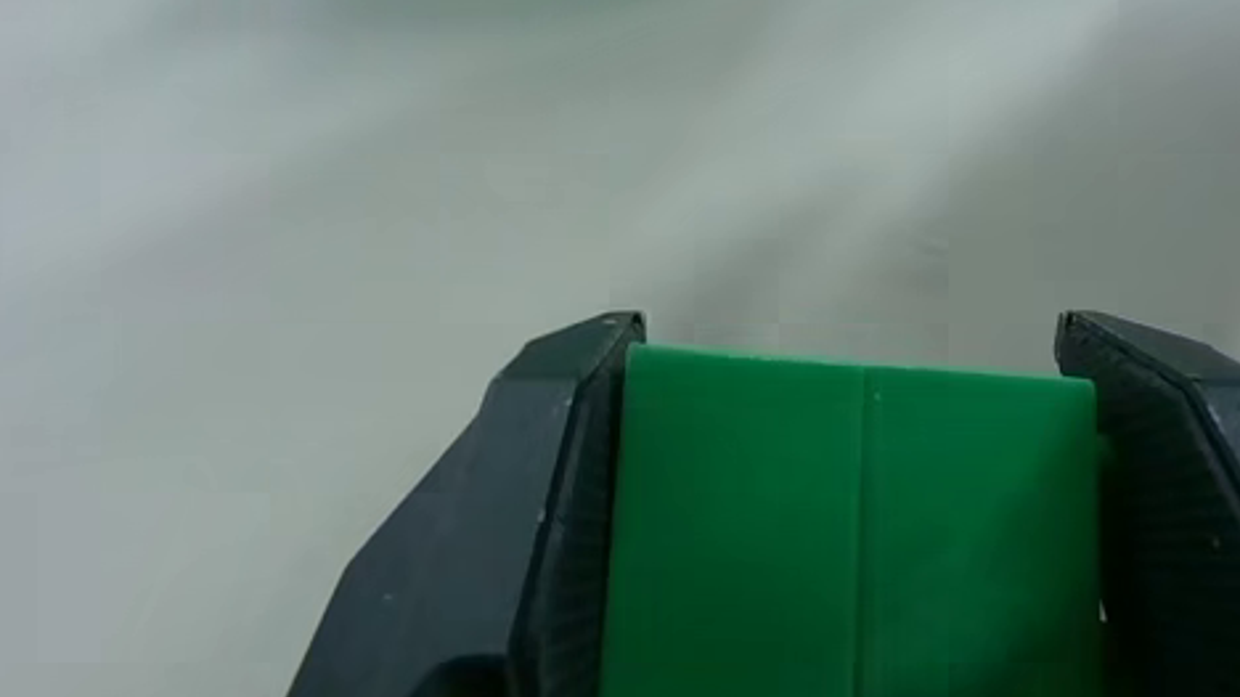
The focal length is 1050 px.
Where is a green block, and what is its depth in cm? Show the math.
Location: (851, 571)
Edges: (613, 560), (1094, 585)
Span in the image = √((1094 − 613)² + (585 − 560)²) = 482 px
Physical span ≈ 3.7 cm
Depth = focal length × physical span / span in the image = 1050 × 3.7 / 482 = 8.1 cm
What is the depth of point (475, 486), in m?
0.069
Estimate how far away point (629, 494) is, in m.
0.083
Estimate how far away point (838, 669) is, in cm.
7.9
